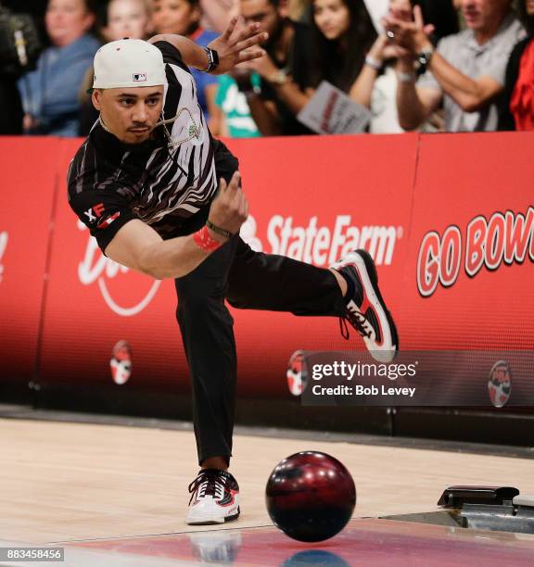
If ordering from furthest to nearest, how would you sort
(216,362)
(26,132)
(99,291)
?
(26,132) > (99,291) > (216,362)

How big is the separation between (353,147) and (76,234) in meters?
2.96

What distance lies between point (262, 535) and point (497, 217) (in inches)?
223

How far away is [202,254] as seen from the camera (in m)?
8.78

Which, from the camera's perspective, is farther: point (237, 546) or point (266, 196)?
point (266, 196)

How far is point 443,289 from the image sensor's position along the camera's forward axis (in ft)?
49.0

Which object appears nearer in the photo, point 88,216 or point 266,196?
point 88,216

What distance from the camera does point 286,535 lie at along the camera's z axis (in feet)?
30.0

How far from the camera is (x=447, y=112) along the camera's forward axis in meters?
17.2

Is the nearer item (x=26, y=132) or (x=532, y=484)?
(x=532, y=484)

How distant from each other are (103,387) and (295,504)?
30.4ft

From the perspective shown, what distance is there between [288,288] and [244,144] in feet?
16.4

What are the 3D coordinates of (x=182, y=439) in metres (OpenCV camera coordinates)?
(-0.54, 1.00, 15.84)

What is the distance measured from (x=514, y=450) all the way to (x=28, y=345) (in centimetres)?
510

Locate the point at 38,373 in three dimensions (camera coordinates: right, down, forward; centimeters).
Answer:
(-169, 67, 1828)

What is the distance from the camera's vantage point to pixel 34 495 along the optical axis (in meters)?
11.4

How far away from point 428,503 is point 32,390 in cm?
773

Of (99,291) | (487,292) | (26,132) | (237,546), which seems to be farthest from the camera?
(26,132)

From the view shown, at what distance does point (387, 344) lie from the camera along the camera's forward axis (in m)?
14.3

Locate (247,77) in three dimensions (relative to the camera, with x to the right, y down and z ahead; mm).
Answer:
(-149, -1542, 18516)

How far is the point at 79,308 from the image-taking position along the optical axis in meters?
18.0

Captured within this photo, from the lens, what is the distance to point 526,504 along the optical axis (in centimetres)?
988

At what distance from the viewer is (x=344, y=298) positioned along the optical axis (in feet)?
43.5
